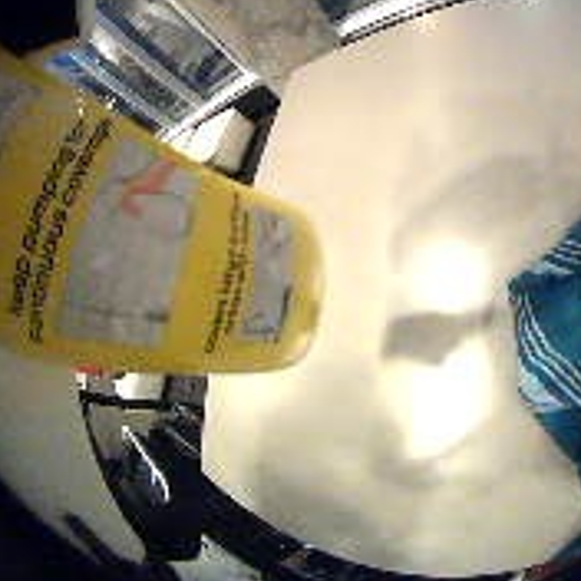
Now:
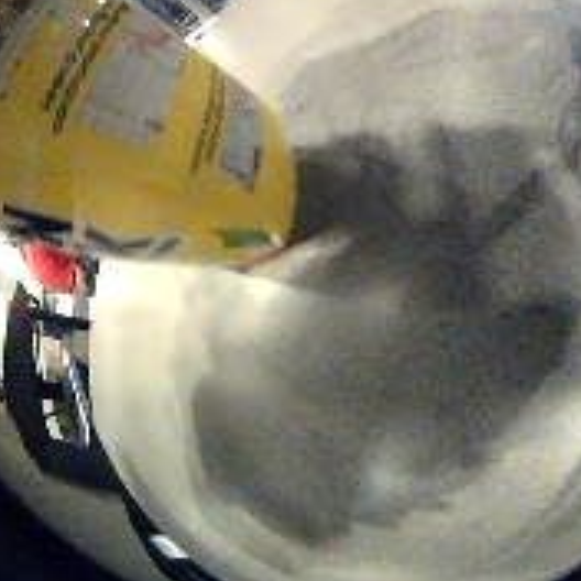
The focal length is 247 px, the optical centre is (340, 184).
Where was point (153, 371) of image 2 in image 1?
[303, 385]
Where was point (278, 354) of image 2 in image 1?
[376, 344]
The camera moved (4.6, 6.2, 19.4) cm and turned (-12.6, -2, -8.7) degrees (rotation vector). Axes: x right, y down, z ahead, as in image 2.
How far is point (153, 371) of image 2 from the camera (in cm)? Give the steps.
Same point in image 1: (303, 385)
Lens distortion: too large to triangulate
Depth ≈ 10.3 cm
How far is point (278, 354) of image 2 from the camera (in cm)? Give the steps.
Same point in image 1: (376, 344)
Lens distortion: too large to triangulate
Depth ≈ 7.3 cm
